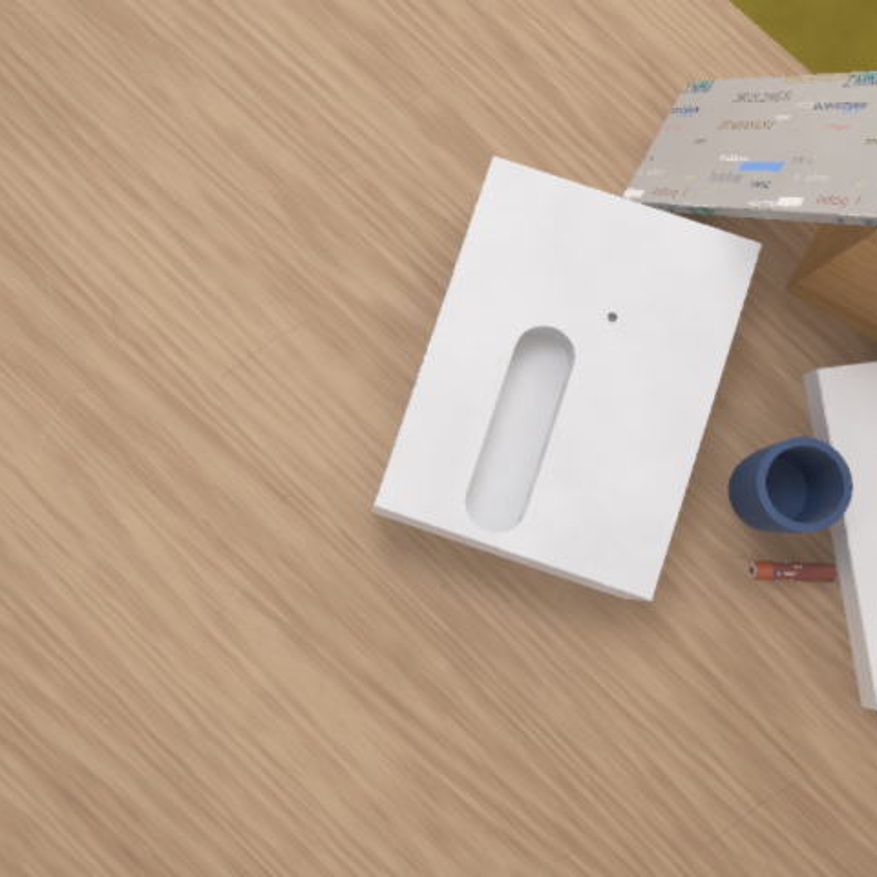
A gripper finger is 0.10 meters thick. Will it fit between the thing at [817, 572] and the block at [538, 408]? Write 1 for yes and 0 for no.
0
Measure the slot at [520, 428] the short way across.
0.03 meters
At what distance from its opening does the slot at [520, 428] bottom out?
0.02 meters
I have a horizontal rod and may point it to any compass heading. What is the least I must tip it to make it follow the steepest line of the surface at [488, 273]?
0 degrees
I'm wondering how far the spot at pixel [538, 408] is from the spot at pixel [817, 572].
0.18 meters
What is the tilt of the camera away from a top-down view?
8 degrees
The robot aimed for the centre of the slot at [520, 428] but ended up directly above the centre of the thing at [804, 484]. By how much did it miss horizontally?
0.15 meters
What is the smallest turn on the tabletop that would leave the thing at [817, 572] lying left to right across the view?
1 degree
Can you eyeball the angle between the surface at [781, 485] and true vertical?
90 degrees
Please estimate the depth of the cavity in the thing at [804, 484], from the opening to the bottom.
0.04 meters
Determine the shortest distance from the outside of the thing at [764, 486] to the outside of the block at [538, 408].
0.03 meters
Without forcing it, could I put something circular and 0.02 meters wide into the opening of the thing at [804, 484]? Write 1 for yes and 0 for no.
1
